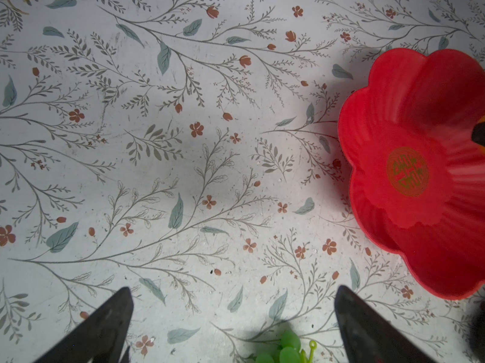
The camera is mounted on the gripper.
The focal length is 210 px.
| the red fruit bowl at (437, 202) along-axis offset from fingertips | 156 mm |
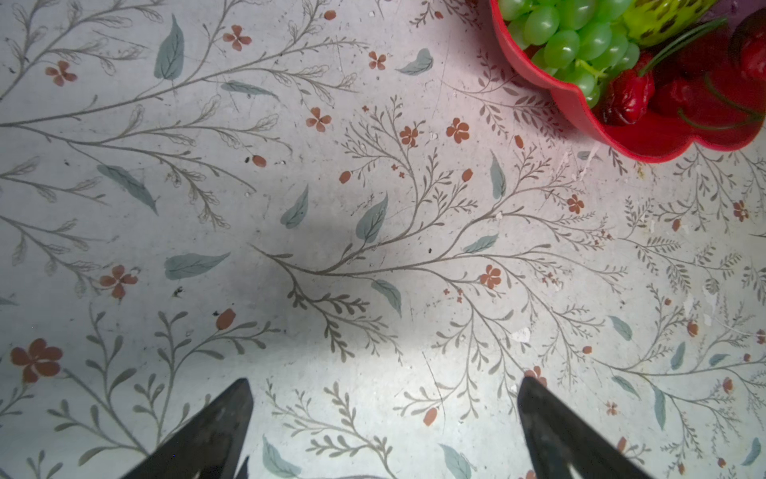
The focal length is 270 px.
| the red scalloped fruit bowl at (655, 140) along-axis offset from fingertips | 115 mm |
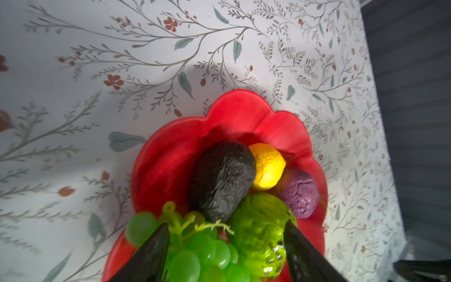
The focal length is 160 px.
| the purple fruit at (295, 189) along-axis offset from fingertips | 79 mm |
